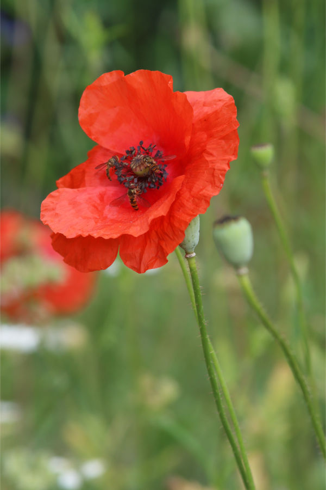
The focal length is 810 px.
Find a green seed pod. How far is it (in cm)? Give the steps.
Pixel: (234, 239)
Edge pixels: (225, 216), (244, 266)
Size in pixels = √((244 − 225)² + (266 − 216)²) = 53 px
Real size ≈ 1.7 cm
Depth = focal length × real size ÷ size in pixels = 810 × 1.7 ÷ 53 = 26.0 cm
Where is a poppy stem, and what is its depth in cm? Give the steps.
Pixel: (290, 263)
Edge pixels: (266, 170), (310, 375)
Size in pixels = √((310 − 266)² + (375 − 170)²) = 210 px
Real size ≈ 6.7 cm
Depth = focal length × real size ÷ size in pixels = 810 × 6.7 ÷ 210 = 25.8 cm
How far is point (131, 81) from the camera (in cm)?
24.2
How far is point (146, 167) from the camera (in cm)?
24.9
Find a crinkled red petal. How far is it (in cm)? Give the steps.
Pixel: (100, 211)
Edge pixels: (41, 215), (171, 204)
Size in pixels = √((171 − 41)² + (215 − 204)²) = 130 px
Real size ≈ 3.8 cm
Depth = focal length × real size ÷ size in pixels = 810 × 3.8 ÷ 130 = 23.7 cm
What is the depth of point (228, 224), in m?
0.253
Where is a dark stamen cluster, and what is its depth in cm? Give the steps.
Pixel: (142, 179)
Edge pixels: (114, 167), (165, 170)
Size in pixels = √((165 − 114)² + (170 − 167)²) = 51 px
Real size ≈ 1.6 cm
Depth = focal length × real size ÷ size in pixels = 810 × 1.6 ÷ 51 = 25.4 cm
